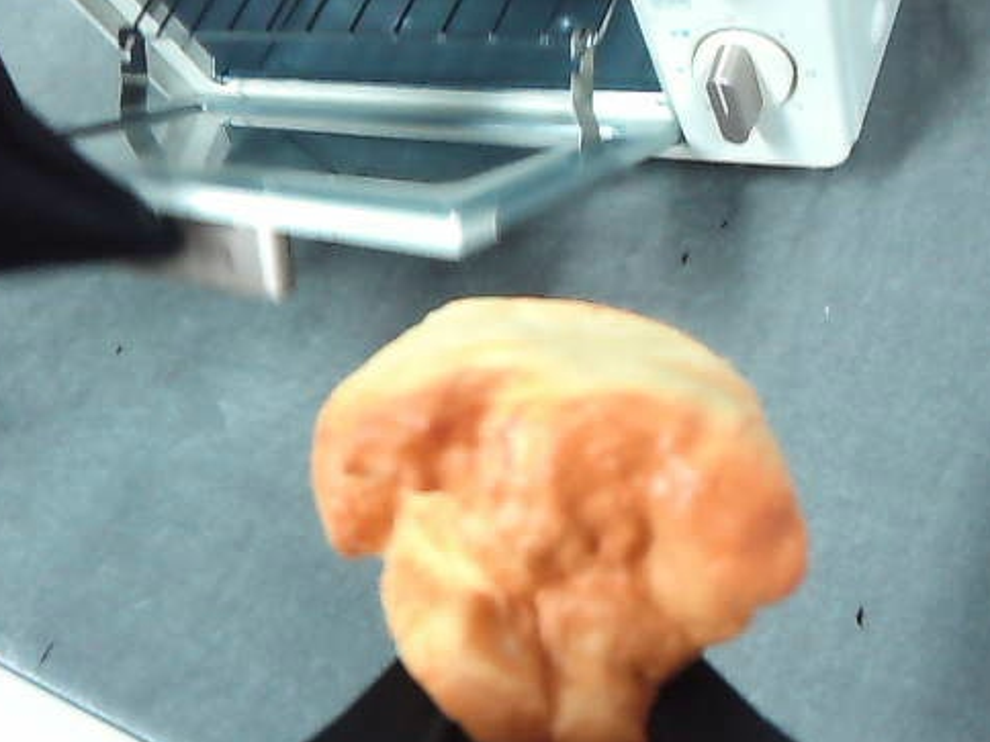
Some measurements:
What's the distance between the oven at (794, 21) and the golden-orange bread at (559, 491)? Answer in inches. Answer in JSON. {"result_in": 10.3}
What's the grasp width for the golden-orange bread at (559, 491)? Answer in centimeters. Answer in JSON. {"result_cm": 4.3}
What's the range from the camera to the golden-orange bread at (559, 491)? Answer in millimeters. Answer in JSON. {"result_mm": 81}
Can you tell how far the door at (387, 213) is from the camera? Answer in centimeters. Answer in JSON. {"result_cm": 27.9}
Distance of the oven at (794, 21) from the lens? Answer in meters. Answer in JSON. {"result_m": 0.296}
